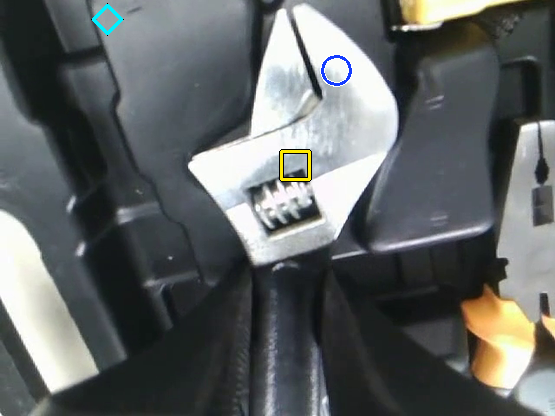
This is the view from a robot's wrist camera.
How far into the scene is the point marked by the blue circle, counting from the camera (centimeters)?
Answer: 10.5 cm
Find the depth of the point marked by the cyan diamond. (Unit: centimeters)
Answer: 9.9 cm
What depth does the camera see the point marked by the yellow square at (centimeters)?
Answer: 11.2 cm
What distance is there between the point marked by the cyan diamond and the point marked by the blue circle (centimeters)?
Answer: 5.5 cm
